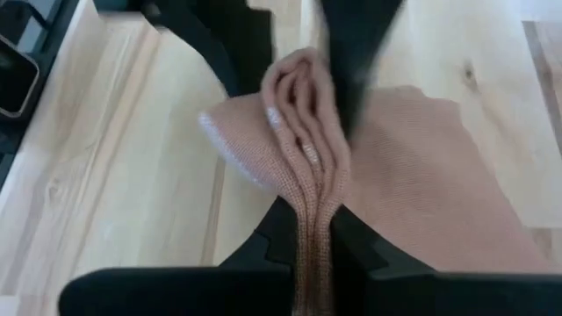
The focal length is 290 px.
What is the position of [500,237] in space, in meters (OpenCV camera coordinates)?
(0.129, 0.046, 0.165)

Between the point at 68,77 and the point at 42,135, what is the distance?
0.154 feet

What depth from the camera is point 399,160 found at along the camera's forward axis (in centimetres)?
18.1

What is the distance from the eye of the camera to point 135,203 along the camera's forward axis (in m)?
0.176

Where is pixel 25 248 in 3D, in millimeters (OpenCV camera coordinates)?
(-152, 53, 167)

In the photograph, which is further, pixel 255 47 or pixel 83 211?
pixel 83 211

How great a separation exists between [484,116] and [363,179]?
10.1cm

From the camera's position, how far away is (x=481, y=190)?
176 mm

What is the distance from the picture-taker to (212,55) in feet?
0.430

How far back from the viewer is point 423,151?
0.184m

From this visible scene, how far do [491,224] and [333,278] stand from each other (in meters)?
0.140

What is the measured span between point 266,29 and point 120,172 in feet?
0.419

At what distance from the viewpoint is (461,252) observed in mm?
161

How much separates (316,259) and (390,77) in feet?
0.536

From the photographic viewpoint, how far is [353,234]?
74 millimetres

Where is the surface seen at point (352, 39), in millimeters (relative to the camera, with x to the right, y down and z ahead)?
(25, -42, 99)

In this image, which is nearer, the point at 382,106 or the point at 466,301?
the point at 466,301

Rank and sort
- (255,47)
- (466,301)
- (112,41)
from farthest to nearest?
(112,41) > (255,47) > (466,301)

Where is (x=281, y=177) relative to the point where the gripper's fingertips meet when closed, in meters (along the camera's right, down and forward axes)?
(-0.011, -0.012, -0.007)

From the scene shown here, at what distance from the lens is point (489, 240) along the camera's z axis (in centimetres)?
16.4

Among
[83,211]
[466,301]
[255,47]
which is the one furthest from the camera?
[83,211]

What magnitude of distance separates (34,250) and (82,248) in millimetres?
28

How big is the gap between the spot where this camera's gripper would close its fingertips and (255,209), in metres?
0.071

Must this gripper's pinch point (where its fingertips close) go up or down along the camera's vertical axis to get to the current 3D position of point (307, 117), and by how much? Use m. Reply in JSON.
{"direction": "up", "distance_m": 0.035}

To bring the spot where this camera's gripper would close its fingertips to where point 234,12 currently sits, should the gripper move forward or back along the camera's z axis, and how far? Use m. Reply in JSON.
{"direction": "forward", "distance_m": 0.026}

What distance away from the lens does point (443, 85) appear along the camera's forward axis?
204 mm

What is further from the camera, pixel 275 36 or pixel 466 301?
pixel 275 36
